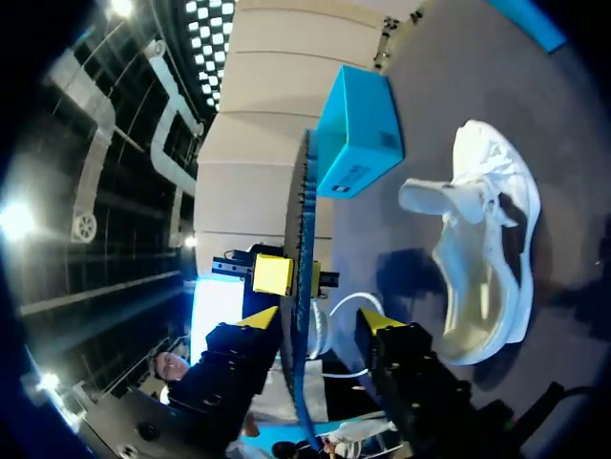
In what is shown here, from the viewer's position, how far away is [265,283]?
0.127 metres

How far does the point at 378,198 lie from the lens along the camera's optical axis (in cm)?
53.4

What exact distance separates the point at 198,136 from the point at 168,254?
3.694m

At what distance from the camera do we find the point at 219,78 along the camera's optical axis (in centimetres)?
344.6

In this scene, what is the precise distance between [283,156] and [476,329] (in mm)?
1932

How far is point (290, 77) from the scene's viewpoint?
5.796 feet

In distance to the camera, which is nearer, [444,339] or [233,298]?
[444,339]

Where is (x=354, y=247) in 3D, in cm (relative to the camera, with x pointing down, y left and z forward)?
(4.2, -12.3, 69.2)

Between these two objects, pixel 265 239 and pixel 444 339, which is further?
pixel 265 239

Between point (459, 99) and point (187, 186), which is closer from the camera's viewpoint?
point (459, 99)

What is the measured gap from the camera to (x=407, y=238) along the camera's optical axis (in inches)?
15.90

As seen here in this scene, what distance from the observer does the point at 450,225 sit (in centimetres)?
17.3

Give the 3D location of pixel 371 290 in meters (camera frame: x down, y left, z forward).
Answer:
(0.156, -0.149, 0.544)

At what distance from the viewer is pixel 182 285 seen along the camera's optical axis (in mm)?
5141

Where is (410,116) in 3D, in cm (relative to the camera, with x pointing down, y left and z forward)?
(-27.4, -20.9, 37.1)

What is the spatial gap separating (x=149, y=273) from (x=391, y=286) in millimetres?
5898

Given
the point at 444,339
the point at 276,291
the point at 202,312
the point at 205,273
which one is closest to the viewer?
the point at 276,291

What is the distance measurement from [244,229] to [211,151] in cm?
86.8

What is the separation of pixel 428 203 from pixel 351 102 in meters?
0.364

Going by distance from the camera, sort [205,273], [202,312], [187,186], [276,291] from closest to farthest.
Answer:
[276,291]
[202,312]
[205,273]
[187,186]

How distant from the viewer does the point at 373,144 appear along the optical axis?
1.292 feet

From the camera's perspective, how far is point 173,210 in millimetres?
4772

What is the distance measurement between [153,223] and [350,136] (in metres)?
5.826
